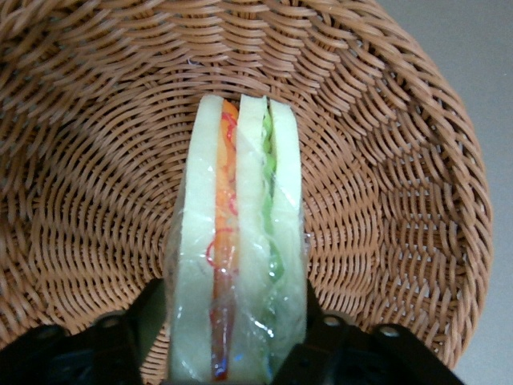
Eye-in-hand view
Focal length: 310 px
Input: Should someone behind the camera, looking the same way, grab the basket at pixel (106, 79) with their left or right hand to avoid reaching across their body?
1: left
2: right
Output: 1
Input: Which vertical rule-of-thirds line is the basket at pixel (106, 79) farther from: left or right?
1: right
2: left
Output: 1
